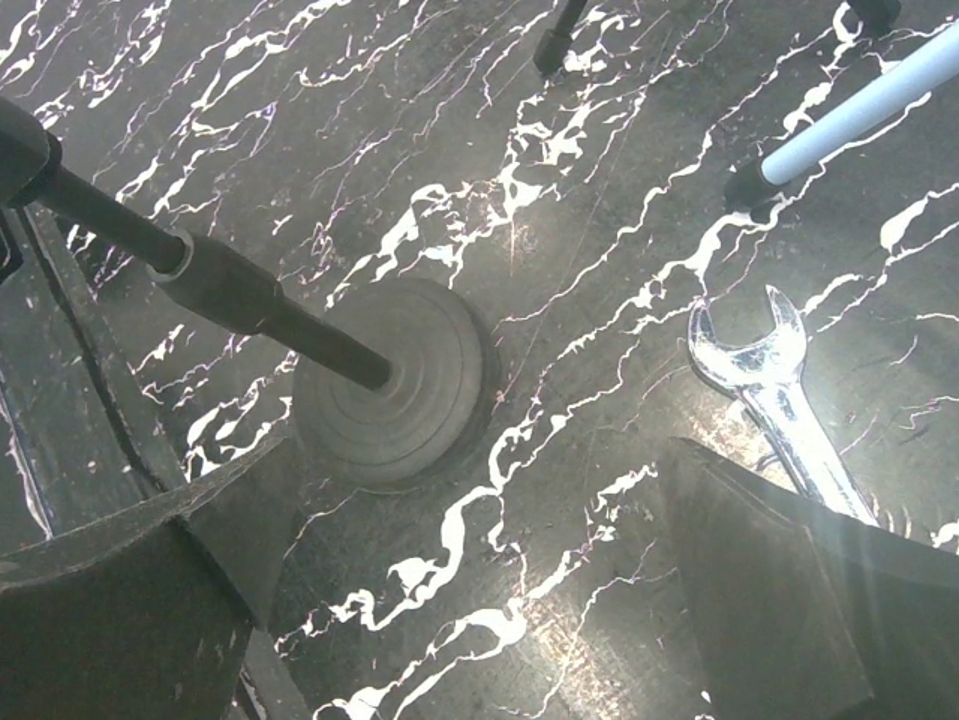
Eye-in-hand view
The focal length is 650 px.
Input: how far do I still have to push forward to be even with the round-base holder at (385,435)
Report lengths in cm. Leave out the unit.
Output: 9.0
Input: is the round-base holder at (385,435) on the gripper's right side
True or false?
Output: false
